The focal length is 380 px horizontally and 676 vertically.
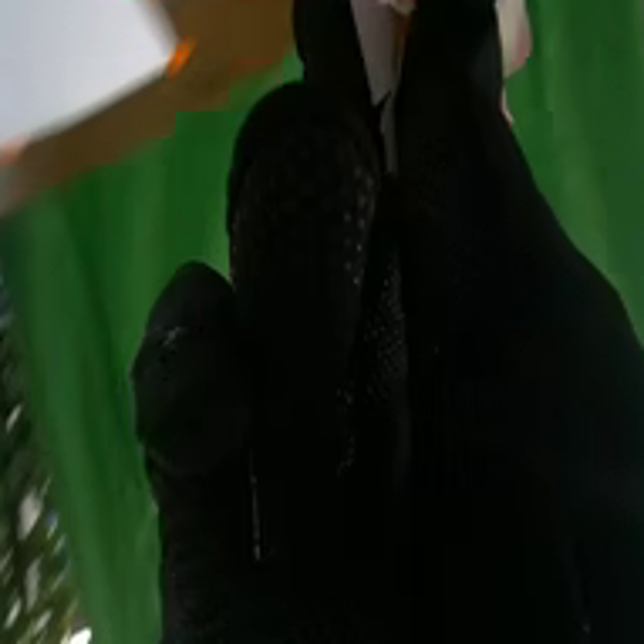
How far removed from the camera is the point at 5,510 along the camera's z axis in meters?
2.421

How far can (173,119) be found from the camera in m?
0.343

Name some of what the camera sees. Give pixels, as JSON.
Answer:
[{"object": "pale bloom", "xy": [514, 21]}]

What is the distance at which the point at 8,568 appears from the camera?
243.5cm

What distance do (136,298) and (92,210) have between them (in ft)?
0.706

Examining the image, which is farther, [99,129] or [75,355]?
[75,355]

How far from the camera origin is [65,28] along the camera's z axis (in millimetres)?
228

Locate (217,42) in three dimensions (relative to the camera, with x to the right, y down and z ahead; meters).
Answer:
(-0.078, -0.118, 0.290)

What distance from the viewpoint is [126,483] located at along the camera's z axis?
125.5 cm

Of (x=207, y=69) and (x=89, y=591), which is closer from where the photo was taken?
(x=207, y=69)

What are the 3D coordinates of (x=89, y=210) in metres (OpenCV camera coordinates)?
(-0.750, -0.203, 1.262)

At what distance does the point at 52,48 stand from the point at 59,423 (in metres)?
1.213

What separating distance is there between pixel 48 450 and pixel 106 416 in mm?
168

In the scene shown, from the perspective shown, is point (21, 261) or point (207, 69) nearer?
point (207, 69)

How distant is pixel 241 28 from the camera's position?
28.7 cm

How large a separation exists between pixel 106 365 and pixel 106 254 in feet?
0.671

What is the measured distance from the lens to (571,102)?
1122 millimetres

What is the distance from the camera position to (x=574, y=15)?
3.644ft
